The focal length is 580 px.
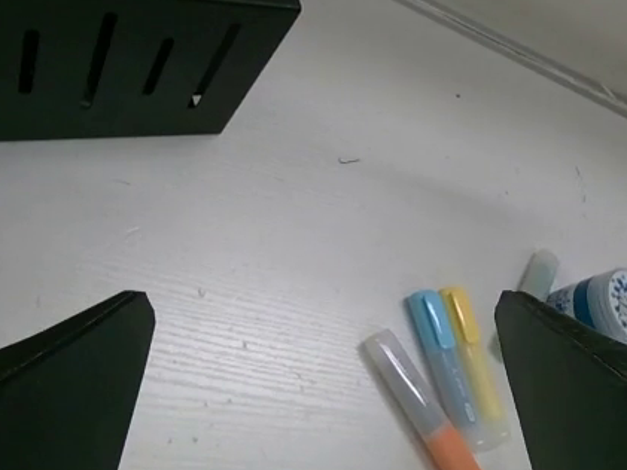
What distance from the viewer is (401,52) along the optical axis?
0.536 meters

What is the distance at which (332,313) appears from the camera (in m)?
0.392

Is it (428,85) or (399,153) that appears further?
(428,85)

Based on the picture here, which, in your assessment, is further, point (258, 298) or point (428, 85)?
point (428, 85)

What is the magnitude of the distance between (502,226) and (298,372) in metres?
0.245

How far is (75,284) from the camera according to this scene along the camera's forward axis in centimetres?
32.3

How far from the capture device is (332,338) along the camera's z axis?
1.260 ft

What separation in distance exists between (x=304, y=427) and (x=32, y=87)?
239mm

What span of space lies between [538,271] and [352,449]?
238 millimetres

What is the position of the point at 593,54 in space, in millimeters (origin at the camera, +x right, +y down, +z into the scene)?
(329, -213, 665)

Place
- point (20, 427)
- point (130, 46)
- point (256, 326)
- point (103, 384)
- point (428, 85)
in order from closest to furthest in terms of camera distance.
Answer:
point (20, 427)
point (103, 384)
point (130, 46)
point (256, 326)
point (428, 85)

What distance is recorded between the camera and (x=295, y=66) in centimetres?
46.5

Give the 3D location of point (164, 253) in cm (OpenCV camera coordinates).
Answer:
(-8.9, 1.1, 35.4)

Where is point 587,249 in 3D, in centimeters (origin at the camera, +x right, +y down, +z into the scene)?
(26.8, 1.4, 55.4)

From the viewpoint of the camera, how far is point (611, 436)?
8.5 centimetres

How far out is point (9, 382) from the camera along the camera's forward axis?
91mm

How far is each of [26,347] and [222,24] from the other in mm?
225

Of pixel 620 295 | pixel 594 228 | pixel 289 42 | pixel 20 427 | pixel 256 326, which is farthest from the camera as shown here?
pixel 594 228

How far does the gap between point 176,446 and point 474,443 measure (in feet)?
0.683

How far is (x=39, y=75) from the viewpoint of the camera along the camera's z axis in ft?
0.945

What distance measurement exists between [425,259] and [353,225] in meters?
0.066

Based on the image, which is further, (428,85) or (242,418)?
(428,85)

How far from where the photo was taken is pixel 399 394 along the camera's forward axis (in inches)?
15.33
